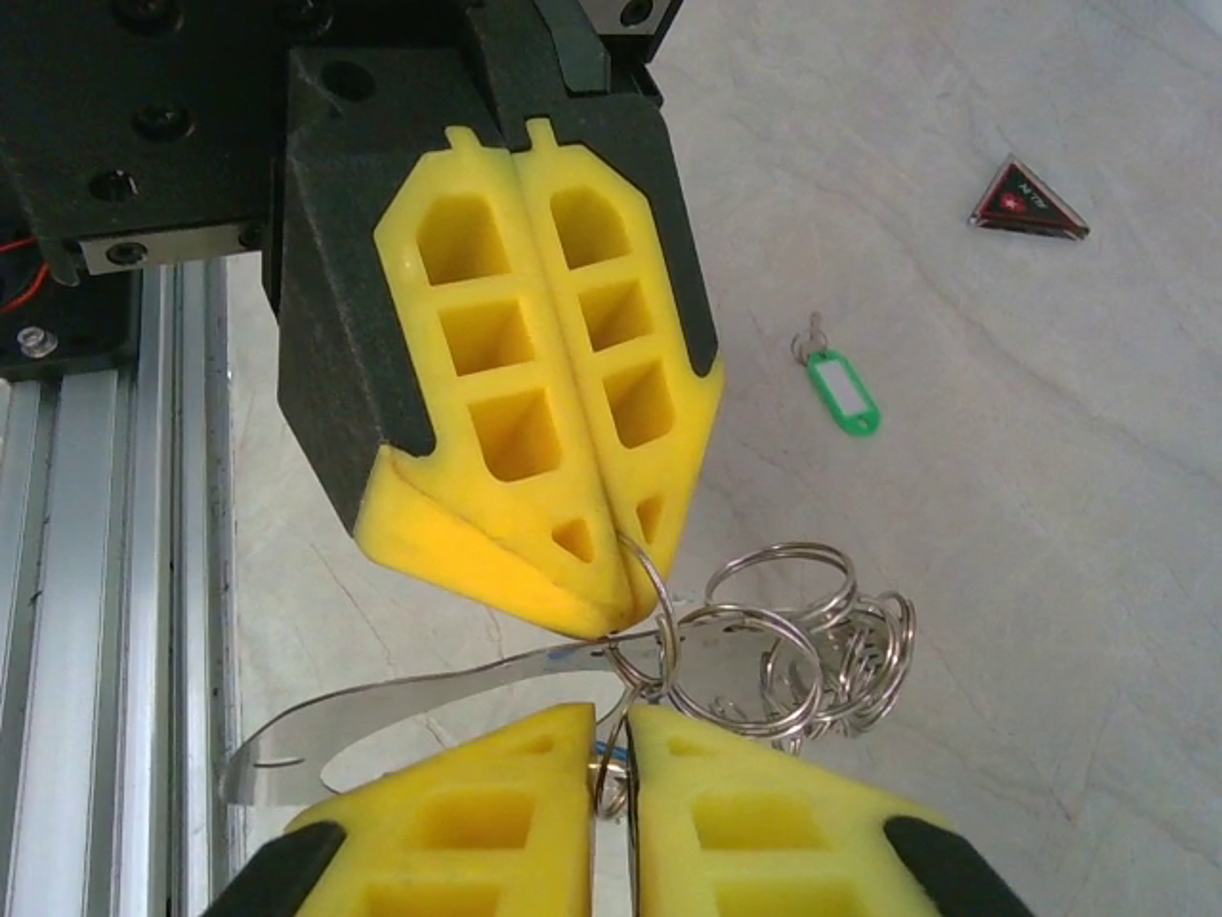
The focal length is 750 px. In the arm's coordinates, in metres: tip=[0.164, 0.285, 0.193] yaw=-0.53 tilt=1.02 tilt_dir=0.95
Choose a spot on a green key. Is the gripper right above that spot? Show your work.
Green key: at (837, 398)
Going straight down, the gripper lands at: (537, 858)
Gap right in the picture ≈ 0.133 m
Gap up in the picture ≈ 0.190 m
Picture right, in the arm's axes = (cos(yaw), sin(yaw)) = (cos(-0.53), sin(-0.53)) = (0.863, -0.506)
Picture up, in the arm's axes = (-sin(yaw), cos(yaw)) = (0.506, 0.863)
Move = gap right × picture right + gap up × picture up = 0.133 × (0.863, -0.506) + 0.190 × (0.506, 0.863) = (0.211, 0.097) m
Target = tip + move = (0.164, 0.285) + (0.211, 0.097) = (0.375, 0.382) m
Length of the move = √(0.211² + 0.097²) = 0.232 m
Lined up (within 0.02 m)? 0.232 ≥ 0.02, so no
